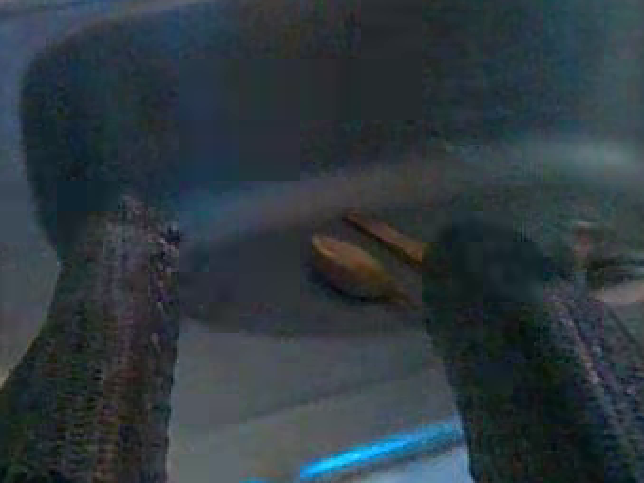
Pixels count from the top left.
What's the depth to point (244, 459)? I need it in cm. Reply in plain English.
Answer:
Along the camera's viewing axis, point (244, 459) is 16.9cm out.
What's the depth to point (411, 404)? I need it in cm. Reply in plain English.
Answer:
Along the camera's viewing axis, point (411, 404) is 18.2cm out.
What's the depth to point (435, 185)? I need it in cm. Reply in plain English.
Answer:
Along the camera's viewing axis, point (435, 185) is 58.0cm out.
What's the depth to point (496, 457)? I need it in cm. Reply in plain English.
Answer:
Along the camera's viewing axis, point (496, 457) is 8.0cm out.
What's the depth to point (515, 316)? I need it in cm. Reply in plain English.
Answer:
Along the camera's viewing axis, point (515, 316) is 8.1cm out.
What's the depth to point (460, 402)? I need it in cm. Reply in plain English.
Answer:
Along the camera's viewing axis, point (460, 402) is 9.2cm out.
